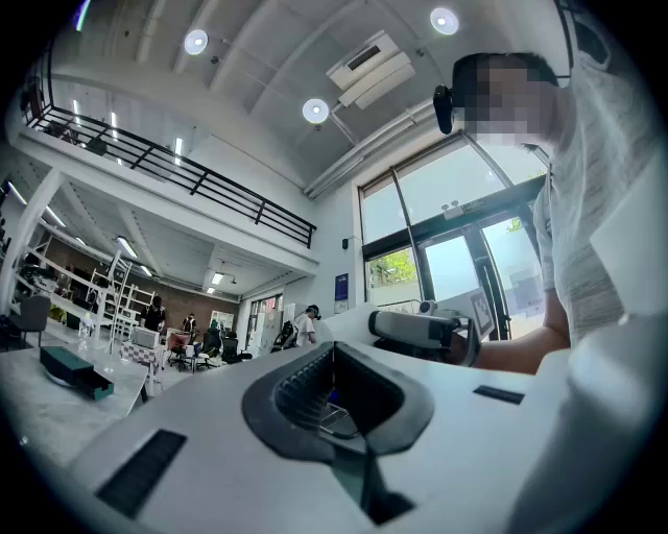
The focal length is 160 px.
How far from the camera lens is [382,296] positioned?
2.45 m

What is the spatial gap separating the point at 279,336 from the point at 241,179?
3.24m

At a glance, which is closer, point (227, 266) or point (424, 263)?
point (424, 263)

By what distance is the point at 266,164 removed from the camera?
3.45m

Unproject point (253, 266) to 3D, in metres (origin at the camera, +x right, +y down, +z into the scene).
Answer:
(-2.028, 0.036, 3.790)

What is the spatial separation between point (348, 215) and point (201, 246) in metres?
3.25

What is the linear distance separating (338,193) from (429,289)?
9.936 feet

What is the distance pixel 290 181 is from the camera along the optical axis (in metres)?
3.94

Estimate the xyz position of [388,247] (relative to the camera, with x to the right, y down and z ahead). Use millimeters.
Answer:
(962, -297, 2584)

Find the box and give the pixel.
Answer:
(74,371)

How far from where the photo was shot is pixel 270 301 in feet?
17.04

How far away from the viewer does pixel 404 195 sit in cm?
273.2

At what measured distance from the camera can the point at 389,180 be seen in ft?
10.22

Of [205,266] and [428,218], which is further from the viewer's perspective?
[205,266]

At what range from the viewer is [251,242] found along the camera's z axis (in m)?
2.48

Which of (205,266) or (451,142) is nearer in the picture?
(451,142)

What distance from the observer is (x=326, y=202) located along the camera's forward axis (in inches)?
158.97

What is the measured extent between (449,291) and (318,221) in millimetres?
3253
